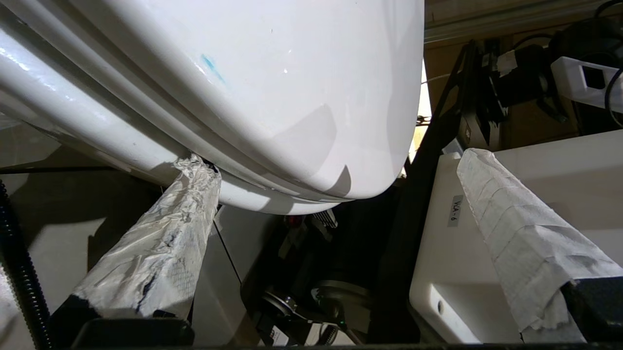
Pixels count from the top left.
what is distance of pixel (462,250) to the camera Roughly 28.7 cm
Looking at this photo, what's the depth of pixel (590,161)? Roughly 28.9 cm
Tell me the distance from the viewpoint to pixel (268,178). Roughly 14.0 cm
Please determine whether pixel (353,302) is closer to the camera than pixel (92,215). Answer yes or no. Yes
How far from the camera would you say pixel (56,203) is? Roughly 44.1 cm
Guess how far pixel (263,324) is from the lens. Roughly 42.0 cm
